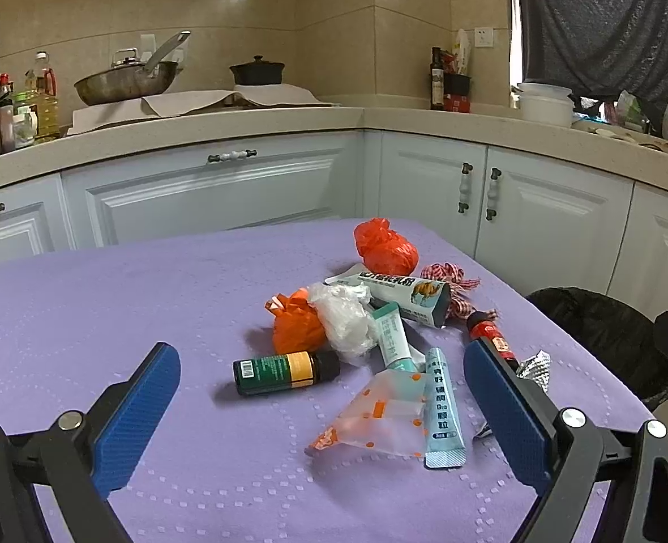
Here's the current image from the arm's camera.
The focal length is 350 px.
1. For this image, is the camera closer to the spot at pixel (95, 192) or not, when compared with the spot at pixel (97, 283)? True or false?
False
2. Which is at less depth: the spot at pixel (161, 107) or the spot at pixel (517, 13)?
The spot at pixel (161, 107)
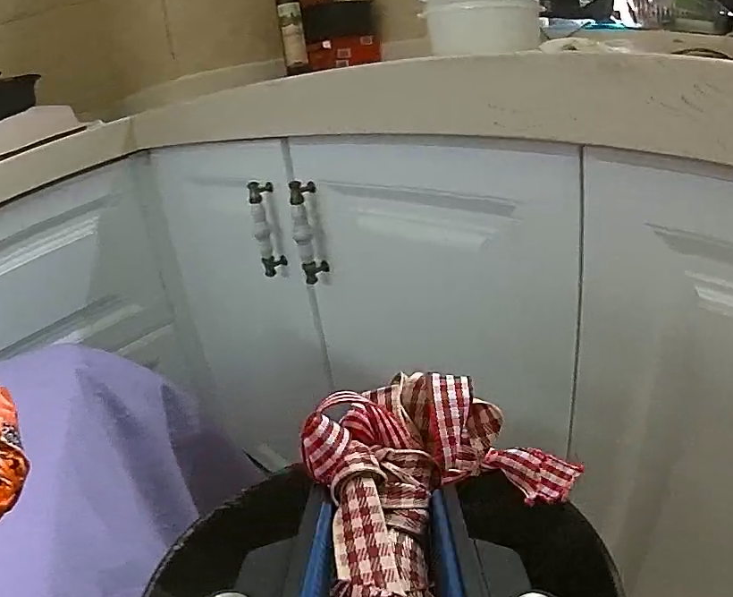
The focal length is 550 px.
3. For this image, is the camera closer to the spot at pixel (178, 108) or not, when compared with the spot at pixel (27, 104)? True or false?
True
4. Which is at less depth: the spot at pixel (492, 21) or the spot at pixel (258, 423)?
The spot at pixel (492, 21)
